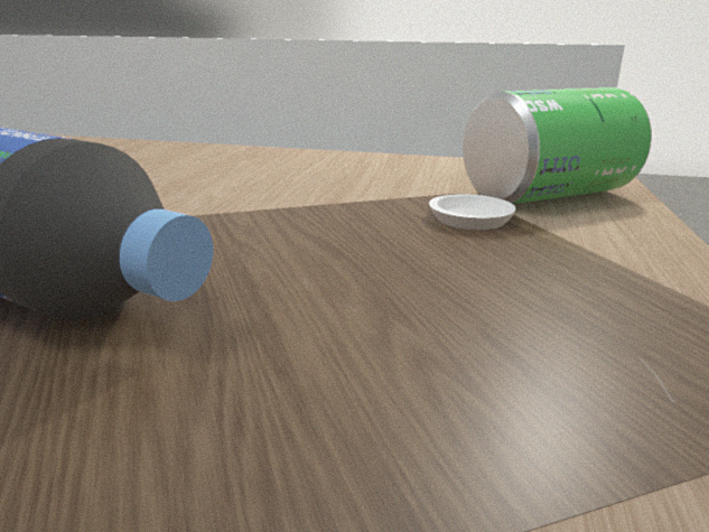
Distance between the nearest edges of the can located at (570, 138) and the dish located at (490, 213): 0.007 meters
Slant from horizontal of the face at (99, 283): 64°
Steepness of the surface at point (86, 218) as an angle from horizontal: 56°
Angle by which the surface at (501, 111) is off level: 90°
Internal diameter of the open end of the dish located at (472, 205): 0.044 meters
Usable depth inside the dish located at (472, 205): 0.007 meters
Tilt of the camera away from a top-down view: 68°
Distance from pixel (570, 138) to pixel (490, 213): 0.068 meters
